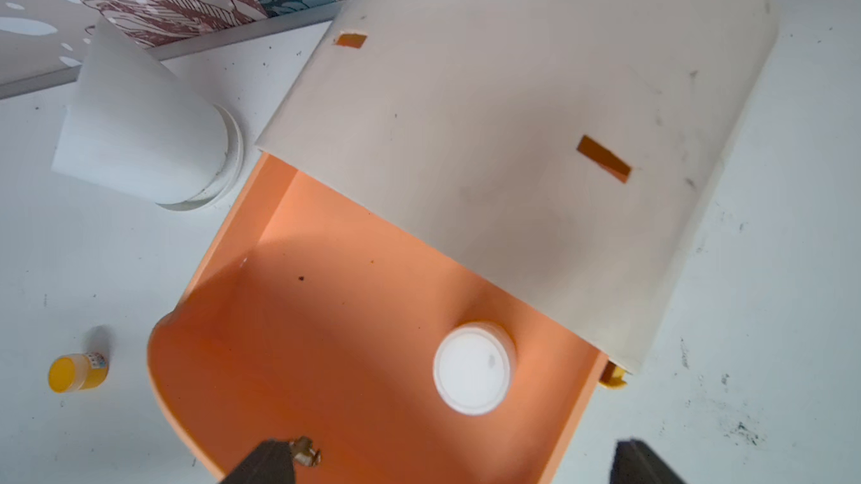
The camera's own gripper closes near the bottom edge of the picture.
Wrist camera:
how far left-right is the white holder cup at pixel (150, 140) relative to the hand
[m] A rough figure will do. 0.25 metres to the left
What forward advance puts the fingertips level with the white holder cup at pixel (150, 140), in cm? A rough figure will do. roughly 28 centimetres
